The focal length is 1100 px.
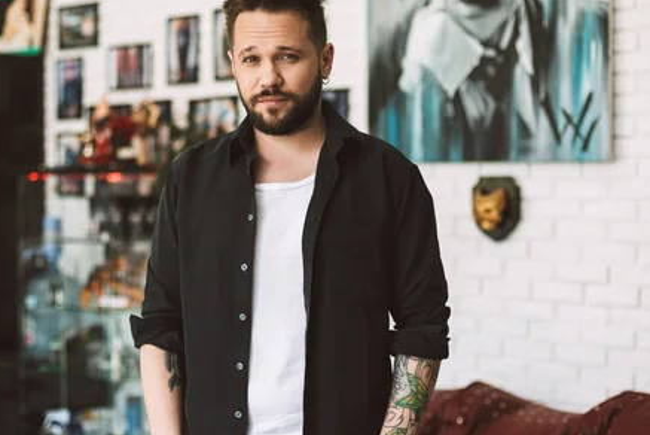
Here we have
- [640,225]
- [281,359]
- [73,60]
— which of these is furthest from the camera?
[73,60]

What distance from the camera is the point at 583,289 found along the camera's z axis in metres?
3.87

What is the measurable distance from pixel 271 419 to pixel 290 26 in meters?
0.71

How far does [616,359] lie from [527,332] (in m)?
0.36

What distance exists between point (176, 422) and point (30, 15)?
4.46 metres

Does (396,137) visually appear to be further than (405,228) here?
Yes

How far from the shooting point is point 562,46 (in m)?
3.89

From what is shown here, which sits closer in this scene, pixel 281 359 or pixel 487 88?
pixel 281 359

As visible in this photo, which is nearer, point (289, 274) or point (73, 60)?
point (289, 274)

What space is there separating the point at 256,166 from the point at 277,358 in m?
0.38

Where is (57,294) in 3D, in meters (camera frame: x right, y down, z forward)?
(-1.31, 0.37, 5.35)

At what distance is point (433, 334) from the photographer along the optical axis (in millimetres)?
2028

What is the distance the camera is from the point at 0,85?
5932 millimetres

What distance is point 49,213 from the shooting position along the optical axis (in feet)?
18.5

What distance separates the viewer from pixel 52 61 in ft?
19.6

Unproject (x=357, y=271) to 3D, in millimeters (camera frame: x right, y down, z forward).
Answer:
(60, 100, 2014)

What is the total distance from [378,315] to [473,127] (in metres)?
2.23

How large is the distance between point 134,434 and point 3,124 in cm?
193

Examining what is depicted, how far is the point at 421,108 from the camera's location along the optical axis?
428 centimetres

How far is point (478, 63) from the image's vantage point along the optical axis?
13.5 feet

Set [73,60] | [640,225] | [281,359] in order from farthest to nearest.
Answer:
[73,60], [640,225], [281,359]

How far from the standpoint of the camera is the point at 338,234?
2008 millimetres

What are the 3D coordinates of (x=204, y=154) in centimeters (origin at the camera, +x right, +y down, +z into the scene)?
(-24, -12, 215)
